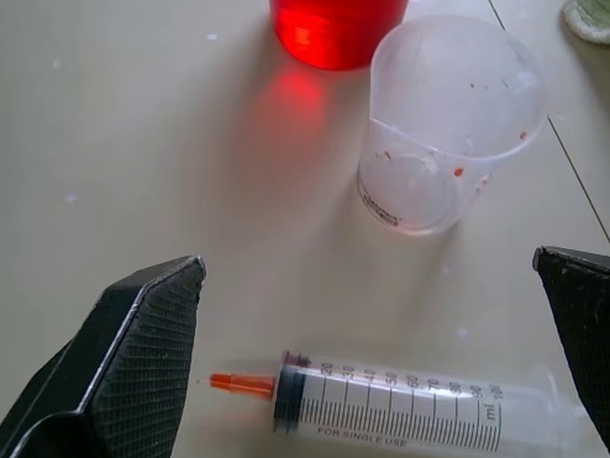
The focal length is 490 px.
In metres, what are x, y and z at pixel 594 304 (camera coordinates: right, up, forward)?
(0.048, -0.012, 0.078)

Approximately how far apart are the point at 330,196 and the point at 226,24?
0.494ft

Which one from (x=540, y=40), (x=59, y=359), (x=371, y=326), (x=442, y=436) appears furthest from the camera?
(x=540, y=40)

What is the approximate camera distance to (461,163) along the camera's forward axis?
21.6 centimetres

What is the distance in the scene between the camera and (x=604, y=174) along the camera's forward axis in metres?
0.301

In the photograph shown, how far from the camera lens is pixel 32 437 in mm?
54

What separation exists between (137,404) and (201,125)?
0.847 feet

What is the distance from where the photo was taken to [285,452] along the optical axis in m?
0.223

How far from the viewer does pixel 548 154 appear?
30.5 centimetres

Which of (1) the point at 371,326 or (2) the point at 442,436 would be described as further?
(1) the point at 371,326

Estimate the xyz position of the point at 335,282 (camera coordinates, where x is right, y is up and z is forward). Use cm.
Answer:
(1.7, -2.9, 26.2)

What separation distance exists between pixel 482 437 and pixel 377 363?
0.200 ft

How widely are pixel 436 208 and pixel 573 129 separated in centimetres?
13.9

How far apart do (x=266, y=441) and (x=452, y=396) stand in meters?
0.088

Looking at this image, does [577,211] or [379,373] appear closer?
[379,373]

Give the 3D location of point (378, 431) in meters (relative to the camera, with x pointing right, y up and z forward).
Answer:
(0.031, -0.086, 0.202)

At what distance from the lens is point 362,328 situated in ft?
0.823

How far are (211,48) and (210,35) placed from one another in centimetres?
1.2

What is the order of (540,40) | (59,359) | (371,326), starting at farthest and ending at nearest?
(540,40) > (371,326) > (59,359)

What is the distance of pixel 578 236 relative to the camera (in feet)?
0.919

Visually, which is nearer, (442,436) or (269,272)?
(442,436)

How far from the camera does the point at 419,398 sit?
0.675ft

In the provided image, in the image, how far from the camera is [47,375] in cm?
6.2
